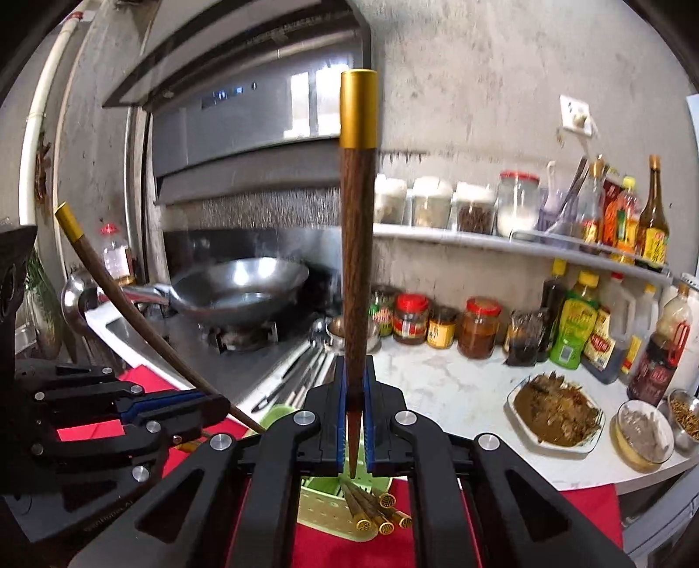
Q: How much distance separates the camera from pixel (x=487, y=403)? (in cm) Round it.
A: 44
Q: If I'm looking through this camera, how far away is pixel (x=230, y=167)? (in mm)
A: 692
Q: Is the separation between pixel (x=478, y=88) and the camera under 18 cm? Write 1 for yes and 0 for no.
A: 0
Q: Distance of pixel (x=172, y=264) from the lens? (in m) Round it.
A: 1.00
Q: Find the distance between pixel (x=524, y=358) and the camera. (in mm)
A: 529
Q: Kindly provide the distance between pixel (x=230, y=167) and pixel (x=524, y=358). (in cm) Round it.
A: 96
